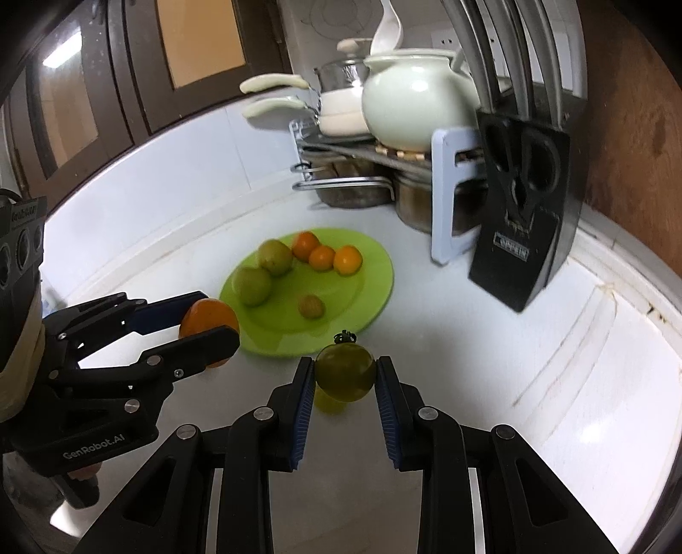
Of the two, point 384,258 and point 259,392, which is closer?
point 259,392

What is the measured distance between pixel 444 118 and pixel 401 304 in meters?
0.21

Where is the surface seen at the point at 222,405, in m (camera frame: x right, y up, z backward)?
(-0.121, -0.112, -0.224)

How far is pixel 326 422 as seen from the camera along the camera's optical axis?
0.20 meters

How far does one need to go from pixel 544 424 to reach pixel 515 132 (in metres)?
0.24

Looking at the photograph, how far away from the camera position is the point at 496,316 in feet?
0.81

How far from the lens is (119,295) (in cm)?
13.6

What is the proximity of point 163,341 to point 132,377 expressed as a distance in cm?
27.6

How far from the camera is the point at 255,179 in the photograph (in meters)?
0.52

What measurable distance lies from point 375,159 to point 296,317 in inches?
8.57

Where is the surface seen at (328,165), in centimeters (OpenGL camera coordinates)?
(-2.8, 21.5, -40.6)

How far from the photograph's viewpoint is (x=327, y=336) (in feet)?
0.81

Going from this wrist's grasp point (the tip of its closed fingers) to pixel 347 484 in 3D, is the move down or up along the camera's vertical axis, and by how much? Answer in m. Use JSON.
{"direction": "down", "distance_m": 0.109}

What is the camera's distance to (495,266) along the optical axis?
0.808 ft

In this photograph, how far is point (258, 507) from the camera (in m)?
0.04

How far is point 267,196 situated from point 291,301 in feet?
1.13

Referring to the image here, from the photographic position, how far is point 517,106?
0.13 meters

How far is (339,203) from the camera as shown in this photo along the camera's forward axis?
1.517 feet

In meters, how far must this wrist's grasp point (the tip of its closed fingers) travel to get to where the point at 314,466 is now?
0.11

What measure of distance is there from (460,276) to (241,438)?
0.977 feet

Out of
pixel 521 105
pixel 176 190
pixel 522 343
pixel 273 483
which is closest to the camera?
pixel 521 105

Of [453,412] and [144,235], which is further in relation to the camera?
[144,235]

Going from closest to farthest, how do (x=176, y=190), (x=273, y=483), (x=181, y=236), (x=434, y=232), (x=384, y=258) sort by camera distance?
(x=273, y=483) → (x=434, y=232) → (x=384, y=258) → (x=176, y=190) → (x=181, y=236)

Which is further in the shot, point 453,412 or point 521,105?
point 453,412

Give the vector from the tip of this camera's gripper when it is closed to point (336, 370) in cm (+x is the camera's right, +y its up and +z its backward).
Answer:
(-0.5, 0.4, 2.1)

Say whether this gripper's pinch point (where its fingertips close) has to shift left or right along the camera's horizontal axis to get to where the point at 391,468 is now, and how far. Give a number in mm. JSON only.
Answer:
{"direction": "right", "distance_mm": 34}

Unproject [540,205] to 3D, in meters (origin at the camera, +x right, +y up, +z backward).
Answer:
(0.171, 0.077, -0.174)
